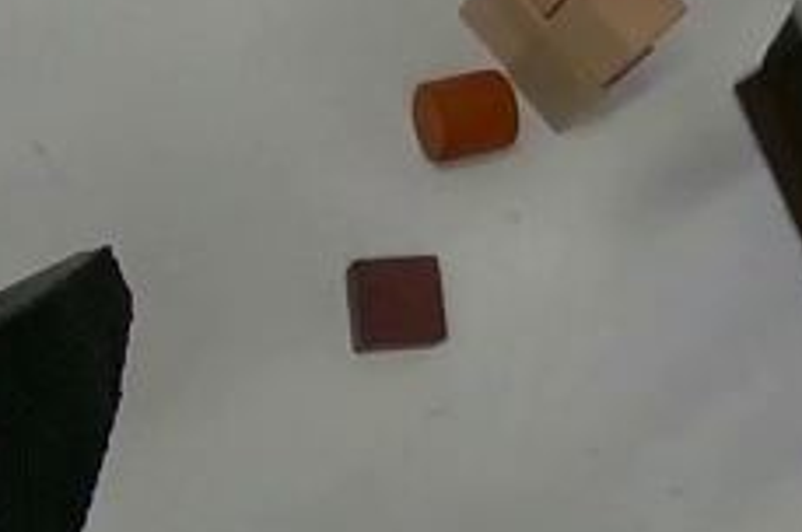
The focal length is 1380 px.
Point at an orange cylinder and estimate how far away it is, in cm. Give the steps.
Location: (467, 113)
Edges: (414, 127), (517, 106)
Apparent span = √((517 - 414)² + (127 - 106)²) = 105 px
Actual span ≈ 3.7 cm
Depth = focal length · actual span / apparent span = 1380 · 3.7 / 105 = 48.6 cm
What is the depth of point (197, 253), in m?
0.45
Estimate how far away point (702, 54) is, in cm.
56.1
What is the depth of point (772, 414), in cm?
51.2
